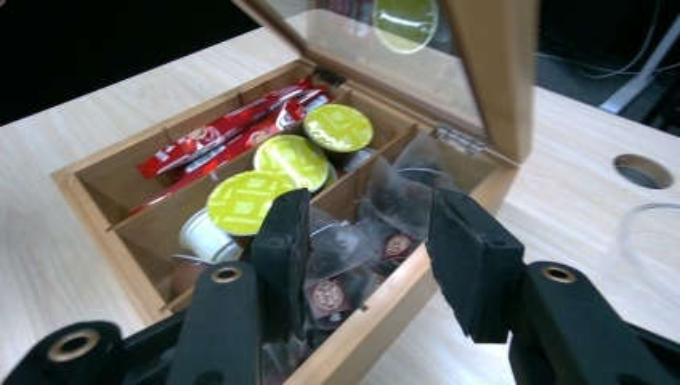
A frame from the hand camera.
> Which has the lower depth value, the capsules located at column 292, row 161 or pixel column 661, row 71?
the capsules located at column 292, row 161
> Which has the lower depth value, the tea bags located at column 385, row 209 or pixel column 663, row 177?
the tea bags located at column 385, row 209
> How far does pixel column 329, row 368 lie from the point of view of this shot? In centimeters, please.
The camera is 15.2 cm from pixel column 329, row 368.
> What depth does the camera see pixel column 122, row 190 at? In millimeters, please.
Depth: 268 mm.
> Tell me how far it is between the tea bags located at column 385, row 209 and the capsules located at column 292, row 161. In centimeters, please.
Looks like 7.5 cm.
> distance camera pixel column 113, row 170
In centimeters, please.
25.6 cm, roughly.
